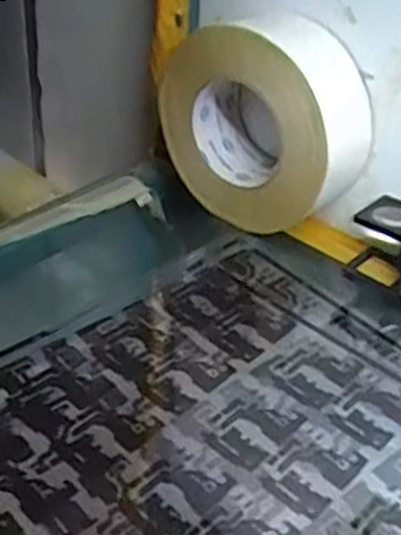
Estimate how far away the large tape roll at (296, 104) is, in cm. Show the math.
Opposite edges: (269, 13), (269, 234)
Real span ≈ 15.0 cm
Apparent span = 234 - 13 = 221 px
Focal length ≈ 730 px
Distance = focal length * real span / apparent span = 730 * 15.0 / 221 = 49.5 cm
